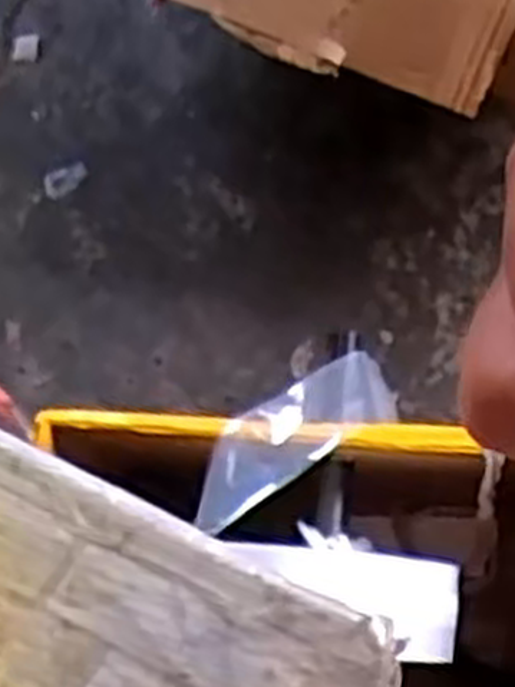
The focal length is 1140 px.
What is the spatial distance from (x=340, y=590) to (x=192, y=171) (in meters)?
0.664

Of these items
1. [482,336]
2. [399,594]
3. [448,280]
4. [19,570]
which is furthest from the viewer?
[448,280]

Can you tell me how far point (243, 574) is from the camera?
0.510 m

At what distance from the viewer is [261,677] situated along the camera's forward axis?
1.641ft

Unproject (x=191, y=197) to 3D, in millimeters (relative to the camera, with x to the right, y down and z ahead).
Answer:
(-81, -181, 1412)

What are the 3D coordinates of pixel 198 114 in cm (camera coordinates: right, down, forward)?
(-7.3, -28.3, 139.9)

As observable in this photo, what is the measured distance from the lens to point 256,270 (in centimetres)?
142.4

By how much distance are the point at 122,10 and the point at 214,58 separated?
134mm

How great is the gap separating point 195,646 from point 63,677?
0.057 metres

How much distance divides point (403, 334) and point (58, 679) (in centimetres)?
89.0

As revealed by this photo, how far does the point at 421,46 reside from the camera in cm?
113.0

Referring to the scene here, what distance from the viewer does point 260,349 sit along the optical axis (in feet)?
4.640

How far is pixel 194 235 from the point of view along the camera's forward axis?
1416 millimetres

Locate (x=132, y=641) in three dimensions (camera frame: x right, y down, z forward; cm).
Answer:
(-5.1, 12.4, 51.2)

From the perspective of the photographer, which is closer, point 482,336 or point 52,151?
point 482,336

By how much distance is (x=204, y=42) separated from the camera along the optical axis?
56.21 inches

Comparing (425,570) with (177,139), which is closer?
(425,570)

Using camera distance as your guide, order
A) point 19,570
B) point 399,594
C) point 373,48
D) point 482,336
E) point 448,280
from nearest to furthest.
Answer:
1. point 482,336
2. point 19,570
3. point 399,594
4. point 373,48
5. point 448,280

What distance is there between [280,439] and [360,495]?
1.140 feet

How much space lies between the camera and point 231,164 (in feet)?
4.628

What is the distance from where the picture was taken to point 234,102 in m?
1.401

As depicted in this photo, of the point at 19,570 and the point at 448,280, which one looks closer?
the point at 19,570

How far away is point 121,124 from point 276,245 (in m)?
0.255
